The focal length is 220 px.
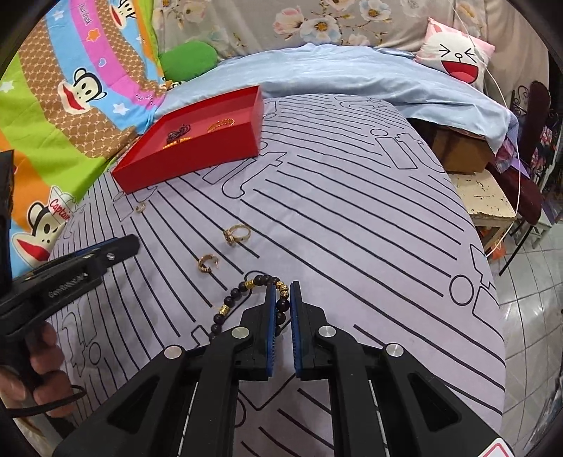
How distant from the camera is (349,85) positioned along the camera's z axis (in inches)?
16.80

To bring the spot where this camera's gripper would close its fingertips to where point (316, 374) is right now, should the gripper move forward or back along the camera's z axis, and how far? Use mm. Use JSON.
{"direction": "back", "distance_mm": 63}

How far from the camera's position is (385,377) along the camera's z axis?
57mm

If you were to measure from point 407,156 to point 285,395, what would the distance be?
0.903 feet

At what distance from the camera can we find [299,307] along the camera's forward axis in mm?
96

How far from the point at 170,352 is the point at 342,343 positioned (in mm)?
62

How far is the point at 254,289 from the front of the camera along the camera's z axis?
16.1 centimetres

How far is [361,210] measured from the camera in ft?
0.616

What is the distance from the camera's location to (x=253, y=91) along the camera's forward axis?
1.281ft

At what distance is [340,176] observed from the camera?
219mm

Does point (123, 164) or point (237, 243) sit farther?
point (123, 164)

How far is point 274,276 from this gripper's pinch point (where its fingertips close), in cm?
3.7

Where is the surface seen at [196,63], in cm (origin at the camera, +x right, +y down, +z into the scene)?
(-47.2, -94.8, 83.8)

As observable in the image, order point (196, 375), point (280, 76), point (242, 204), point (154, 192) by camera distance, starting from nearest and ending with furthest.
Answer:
1. point (196, 375)
2. point (242, 204)
3. point (154, 192)
4. point (280, 76)

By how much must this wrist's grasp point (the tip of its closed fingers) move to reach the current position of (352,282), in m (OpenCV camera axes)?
(0.049, -0.003, 0.021)

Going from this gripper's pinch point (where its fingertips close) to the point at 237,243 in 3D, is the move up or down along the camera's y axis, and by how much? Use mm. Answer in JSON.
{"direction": "up", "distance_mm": 31}

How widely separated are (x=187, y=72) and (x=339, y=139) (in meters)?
1.106

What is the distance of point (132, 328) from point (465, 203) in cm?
76.1

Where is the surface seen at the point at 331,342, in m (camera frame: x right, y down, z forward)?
(0.018, 0.039, 0.072)

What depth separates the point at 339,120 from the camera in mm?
307

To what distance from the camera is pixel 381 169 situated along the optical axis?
0.708 ft

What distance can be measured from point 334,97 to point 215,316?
455 millimetres

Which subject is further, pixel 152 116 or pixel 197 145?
pixel 152 116

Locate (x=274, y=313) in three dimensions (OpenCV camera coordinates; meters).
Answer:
(-0.004, 0.035, 0.095)

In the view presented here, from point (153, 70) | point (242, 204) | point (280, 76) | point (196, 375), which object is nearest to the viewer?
point (196, 375)

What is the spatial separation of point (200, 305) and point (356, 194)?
17.3 cm

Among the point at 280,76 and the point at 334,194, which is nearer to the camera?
the point at 334,194
